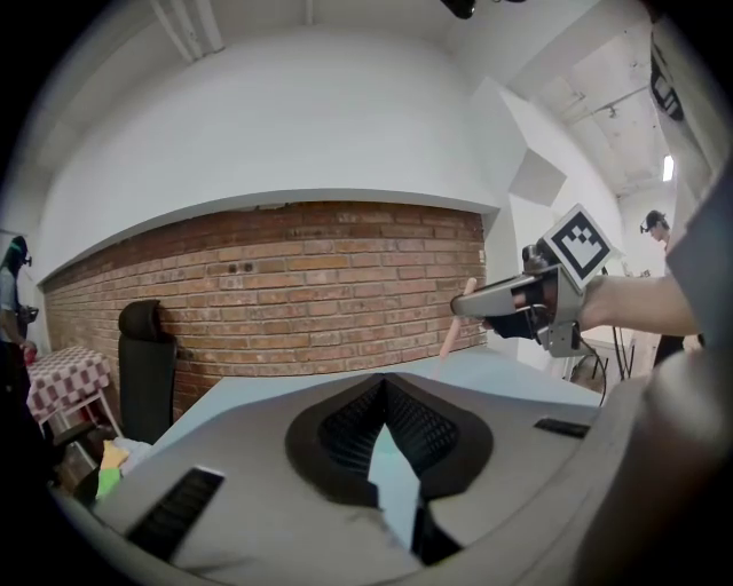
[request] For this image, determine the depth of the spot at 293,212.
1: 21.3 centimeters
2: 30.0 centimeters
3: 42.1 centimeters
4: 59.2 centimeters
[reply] 4
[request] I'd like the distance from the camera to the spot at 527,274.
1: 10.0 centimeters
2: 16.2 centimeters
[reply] 2
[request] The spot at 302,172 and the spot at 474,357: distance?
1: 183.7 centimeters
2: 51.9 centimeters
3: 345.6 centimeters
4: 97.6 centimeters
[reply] 4
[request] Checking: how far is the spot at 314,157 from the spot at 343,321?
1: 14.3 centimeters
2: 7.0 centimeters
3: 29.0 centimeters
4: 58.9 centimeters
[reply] 4
